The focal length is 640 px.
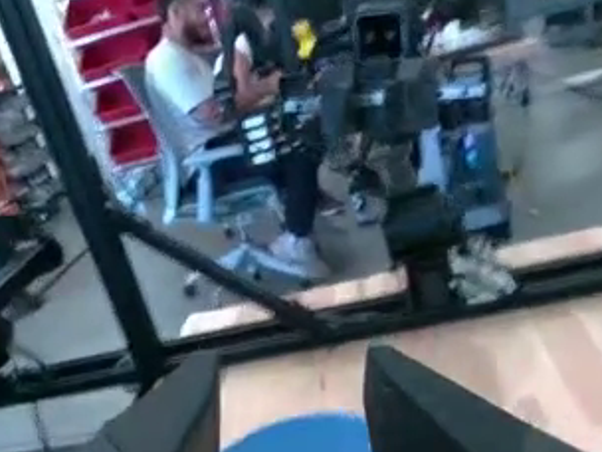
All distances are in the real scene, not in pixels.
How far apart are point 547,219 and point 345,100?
7.827 ft

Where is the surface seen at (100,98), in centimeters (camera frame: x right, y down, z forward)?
(-149.8, -94.3, 471.7)

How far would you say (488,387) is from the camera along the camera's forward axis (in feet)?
2.000

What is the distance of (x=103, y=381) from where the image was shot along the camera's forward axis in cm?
80.6

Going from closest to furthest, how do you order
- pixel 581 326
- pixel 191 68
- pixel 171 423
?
pixel 171 423 < pixel 581 326 < pixel 191 68

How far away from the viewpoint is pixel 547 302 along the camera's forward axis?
2.406 feet

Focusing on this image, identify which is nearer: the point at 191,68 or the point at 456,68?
the point at 456,68

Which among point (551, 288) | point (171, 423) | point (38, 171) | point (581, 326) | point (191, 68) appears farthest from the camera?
point (38, 171)

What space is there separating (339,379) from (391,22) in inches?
14.26

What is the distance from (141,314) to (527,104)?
458.2 centimetres

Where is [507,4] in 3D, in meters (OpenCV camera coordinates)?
(1.335, -1.432, 4.434)

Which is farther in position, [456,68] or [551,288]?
[551,288]

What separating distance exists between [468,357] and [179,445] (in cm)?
63.8

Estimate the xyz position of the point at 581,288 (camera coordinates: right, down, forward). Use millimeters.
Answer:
(304, 70, 728)

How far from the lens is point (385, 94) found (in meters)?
0.561

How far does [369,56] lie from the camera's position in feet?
1.973

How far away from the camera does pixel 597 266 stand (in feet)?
2.513

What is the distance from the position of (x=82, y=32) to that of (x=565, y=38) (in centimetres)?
348.2

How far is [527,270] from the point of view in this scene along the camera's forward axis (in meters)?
0.784

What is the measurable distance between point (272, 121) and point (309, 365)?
158.9 centimetres

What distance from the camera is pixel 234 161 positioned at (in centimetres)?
236.9

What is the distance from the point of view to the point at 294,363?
754 mm

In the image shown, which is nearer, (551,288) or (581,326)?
(581,326)
